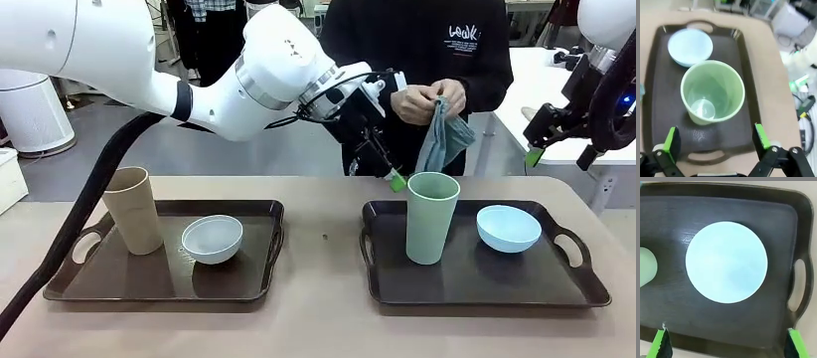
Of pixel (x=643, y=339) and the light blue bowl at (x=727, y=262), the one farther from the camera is pixel (x=643, y=339).
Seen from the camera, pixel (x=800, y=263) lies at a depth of 12.5 in.
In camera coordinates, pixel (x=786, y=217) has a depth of 12.4 in.
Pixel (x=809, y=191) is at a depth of 12.0 in.
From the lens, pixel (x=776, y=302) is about 13.5 in away.
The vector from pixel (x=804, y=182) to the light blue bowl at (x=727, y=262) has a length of 7.1 in.
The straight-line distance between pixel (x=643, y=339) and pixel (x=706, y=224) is 9.7 in.
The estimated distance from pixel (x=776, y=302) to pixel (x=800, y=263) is 3.0 in.
